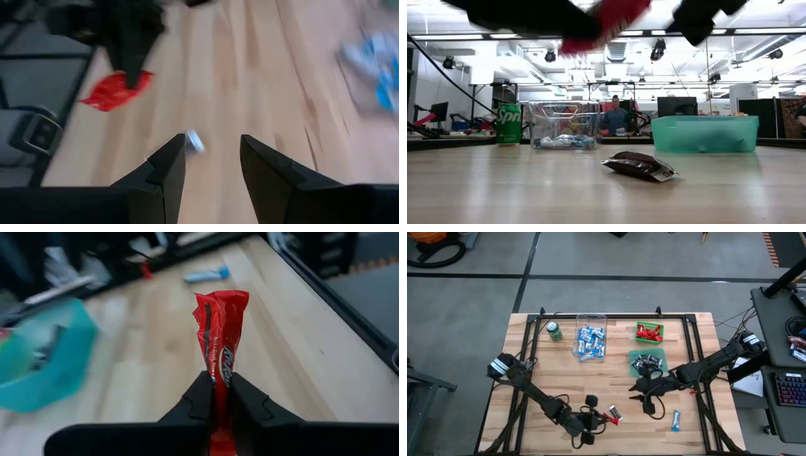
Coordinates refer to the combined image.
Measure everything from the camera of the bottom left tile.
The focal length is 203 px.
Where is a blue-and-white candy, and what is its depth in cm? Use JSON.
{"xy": [206, 274], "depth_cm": 39.2}
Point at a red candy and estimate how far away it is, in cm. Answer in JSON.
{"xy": [222, 325], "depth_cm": 9.4}
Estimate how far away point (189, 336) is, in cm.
30.3
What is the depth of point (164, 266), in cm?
49.6
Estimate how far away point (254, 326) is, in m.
0.275
